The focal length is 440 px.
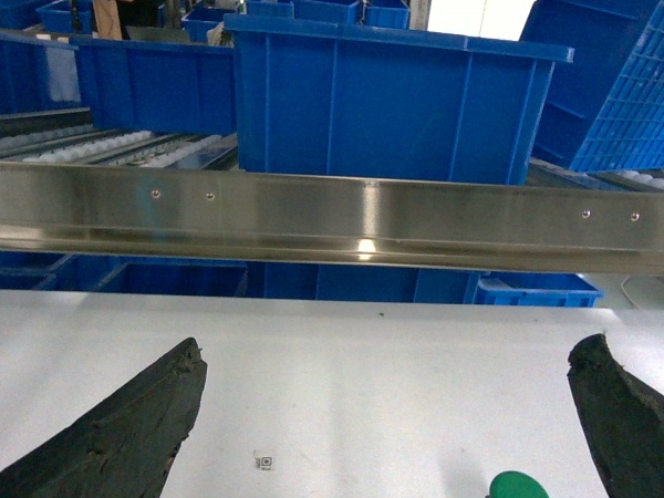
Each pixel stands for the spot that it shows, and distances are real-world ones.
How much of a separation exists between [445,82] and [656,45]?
0.403 meters

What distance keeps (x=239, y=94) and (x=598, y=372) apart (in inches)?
17.35

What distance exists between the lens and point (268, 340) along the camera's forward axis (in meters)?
0.504

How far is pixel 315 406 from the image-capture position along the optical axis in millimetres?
426

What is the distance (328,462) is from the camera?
376mm

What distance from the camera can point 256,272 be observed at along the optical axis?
2.821 feet

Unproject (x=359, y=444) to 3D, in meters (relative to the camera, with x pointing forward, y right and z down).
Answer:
(0.391, 0.024, 0.173)

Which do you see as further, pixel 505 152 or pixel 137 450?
pixel 505 152

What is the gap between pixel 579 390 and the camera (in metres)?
0.094

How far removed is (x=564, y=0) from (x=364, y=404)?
2.145ft

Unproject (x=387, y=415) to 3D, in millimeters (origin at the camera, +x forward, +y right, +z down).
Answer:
(421, 53, 159)

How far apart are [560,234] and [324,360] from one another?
29.8 centimetres

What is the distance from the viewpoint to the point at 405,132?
0.470 metres

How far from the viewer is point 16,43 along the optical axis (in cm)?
93.3

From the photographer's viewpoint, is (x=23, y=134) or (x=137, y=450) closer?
(x=137, y=450)

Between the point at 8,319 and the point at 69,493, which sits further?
the point at 8,319

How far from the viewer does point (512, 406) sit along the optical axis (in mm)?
434

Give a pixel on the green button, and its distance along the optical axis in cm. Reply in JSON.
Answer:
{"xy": [519, 494], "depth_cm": 27.4}
